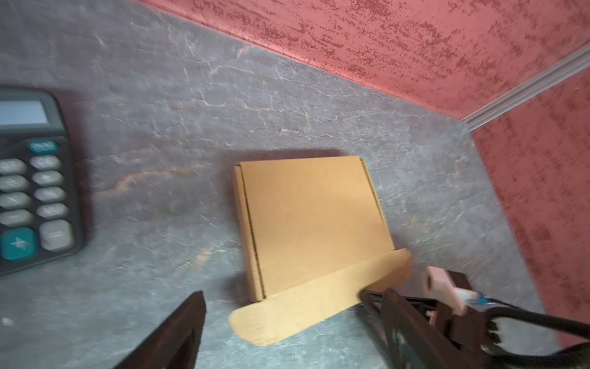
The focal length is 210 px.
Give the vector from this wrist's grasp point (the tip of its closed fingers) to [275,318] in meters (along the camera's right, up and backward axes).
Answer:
(-0.016, -0.073, -0.109)

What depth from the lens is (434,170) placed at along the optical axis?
48.0 centimetres

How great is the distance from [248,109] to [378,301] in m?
0.303

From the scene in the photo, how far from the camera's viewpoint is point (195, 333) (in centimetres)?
8.6

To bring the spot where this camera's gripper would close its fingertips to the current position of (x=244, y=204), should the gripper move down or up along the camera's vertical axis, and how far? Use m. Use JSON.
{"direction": "up", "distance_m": 0.029}

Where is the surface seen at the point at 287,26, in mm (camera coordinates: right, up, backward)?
(-10, 274, -388)

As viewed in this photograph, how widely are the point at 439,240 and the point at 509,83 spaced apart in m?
0.480

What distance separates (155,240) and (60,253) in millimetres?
69

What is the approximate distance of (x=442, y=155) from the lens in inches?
20.28

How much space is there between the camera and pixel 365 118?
1.456ft

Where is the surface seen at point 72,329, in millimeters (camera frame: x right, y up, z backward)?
(-186, -116, -175)

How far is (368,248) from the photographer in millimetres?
275

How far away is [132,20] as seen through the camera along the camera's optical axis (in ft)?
0.992

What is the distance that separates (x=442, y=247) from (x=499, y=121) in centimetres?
48.4

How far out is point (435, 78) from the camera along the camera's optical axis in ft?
1.683

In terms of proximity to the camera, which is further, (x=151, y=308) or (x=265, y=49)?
(x=265, y=49)

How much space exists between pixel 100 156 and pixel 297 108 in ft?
0.922

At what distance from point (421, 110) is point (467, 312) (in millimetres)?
496

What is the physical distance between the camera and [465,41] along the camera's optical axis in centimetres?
43.1

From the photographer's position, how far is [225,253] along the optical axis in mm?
243

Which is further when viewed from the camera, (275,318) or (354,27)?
(354,27)

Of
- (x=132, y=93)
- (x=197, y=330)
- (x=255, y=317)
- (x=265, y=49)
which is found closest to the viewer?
(x=197, y=330)

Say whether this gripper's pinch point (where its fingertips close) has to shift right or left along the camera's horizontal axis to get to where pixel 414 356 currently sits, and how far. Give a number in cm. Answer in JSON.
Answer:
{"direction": "right", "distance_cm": 4.4}

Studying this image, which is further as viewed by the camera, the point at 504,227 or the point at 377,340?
the point at 504,227

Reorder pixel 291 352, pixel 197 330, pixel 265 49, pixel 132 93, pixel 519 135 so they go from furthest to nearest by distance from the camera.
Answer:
pixel 519 135, pixel 265 49, pixel 132 93, pixel 291 352, pixel 197 330

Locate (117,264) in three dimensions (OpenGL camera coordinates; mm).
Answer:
(-170, -74, -201)

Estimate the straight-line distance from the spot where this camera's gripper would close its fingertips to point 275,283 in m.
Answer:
0.128
